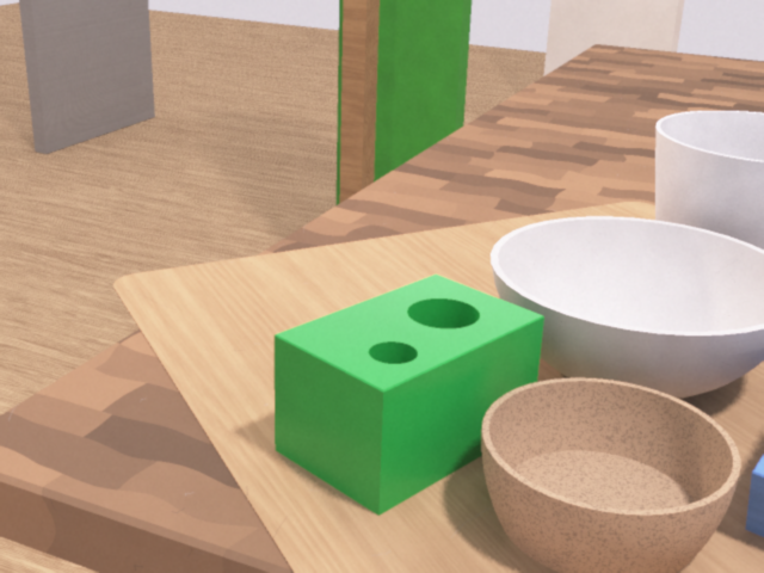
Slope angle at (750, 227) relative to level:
82°
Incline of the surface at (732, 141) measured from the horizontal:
83°
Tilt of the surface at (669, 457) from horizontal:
73°
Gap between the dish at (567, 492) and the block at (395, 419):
1.0 centimetres
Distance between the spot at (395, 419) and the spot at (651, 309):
19.4 centimetres
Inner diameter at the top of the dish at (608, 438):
7.8 centimetres
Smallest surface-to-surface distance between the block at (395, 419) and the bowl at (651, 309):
0.8 centimetres
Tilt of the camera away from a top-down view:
67°
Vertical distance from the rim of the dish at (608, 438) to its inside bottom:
2.6 centimetres
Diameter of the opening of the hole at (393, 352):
1.7 centimetres
